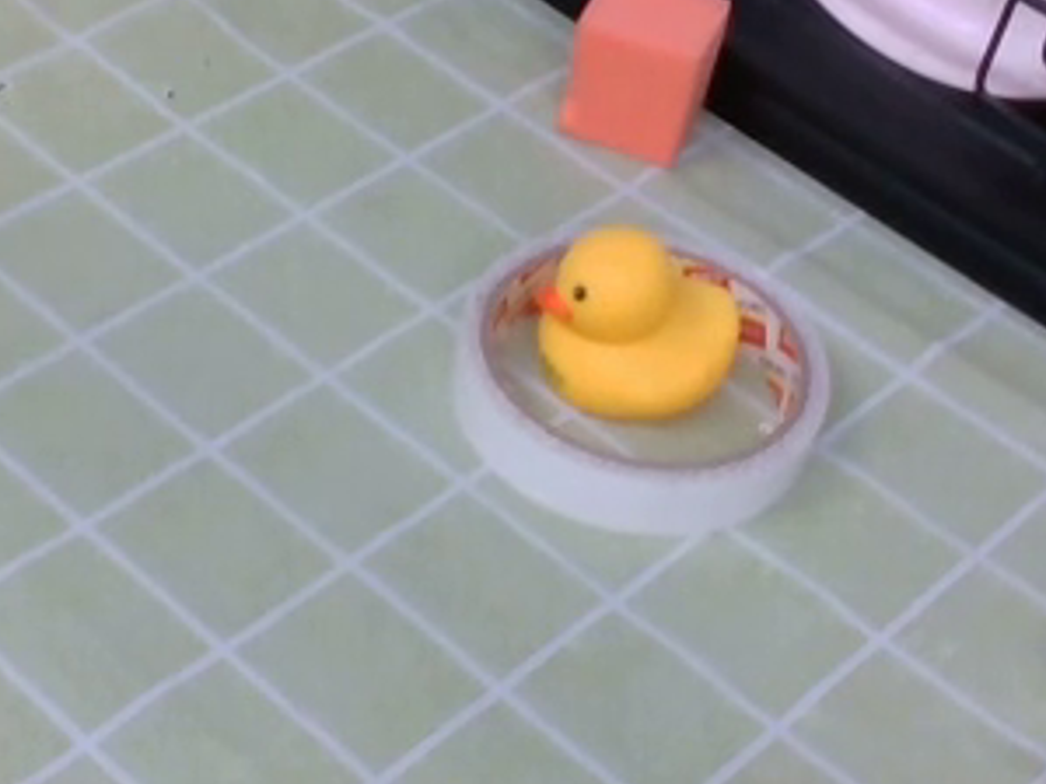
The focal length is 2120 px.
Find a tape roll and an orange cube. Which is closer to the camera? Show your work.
Tape roll: at (704, 470), depth ≈ 49.5 cm
Orange cube: at (648, 33), depth ≈ 56.0 cm
Compare the depths: 49.5 < 56.0
Closer: tape roll
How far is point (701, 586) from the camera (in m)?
0.491
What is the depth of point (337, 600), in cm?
47.7
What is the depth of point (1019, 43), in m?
0.577
